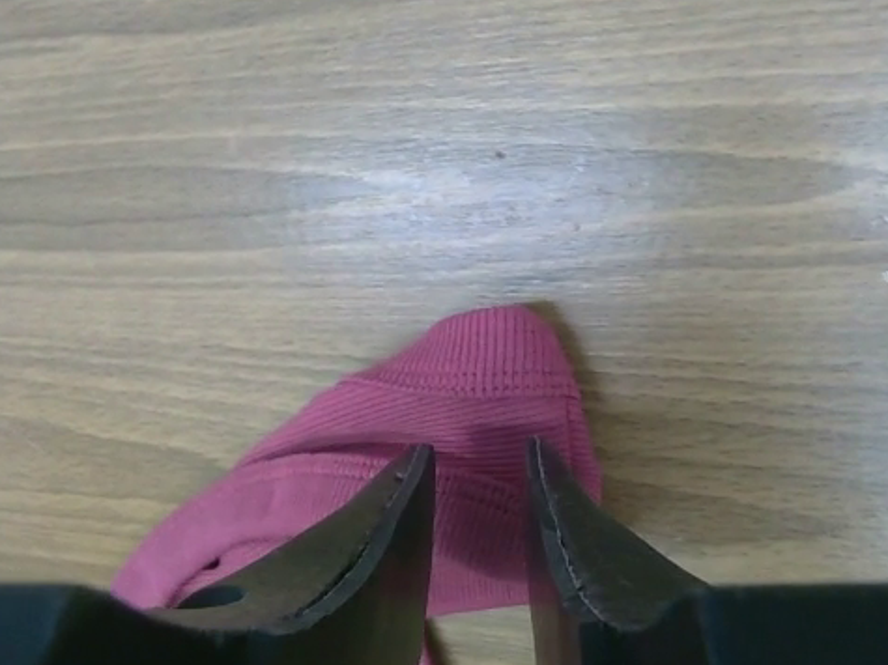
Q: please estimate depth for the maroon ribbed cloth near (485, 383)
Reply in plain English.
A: 15.6 cm, roughly.
